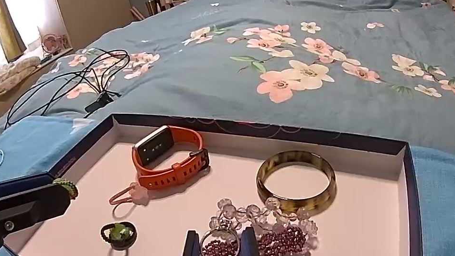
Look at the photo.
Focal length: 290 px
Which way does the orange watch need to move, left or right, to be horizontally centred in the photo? right
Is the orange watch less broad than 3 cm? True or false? false
